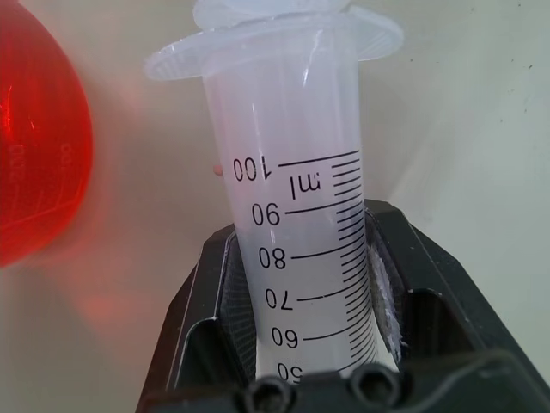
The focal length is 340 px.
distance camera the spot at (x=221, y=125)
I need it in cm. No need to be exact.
The camera is 7 centimetres from the spot at (x=221, y=125).

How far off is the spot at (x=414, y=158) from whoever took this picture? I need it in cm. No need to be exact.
Around 10 centimetres.

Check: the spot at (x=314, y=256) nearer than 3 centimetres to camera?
no

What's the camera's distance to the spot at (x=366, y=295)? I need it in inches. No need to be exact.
Its depth is about 3 inches.

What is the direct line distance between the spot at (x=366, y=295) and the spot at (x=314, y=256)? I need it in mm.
About 18 millimetres apart.

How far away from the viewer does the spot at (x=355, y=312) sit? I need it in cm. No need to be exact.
It's about 8 centimetres away.

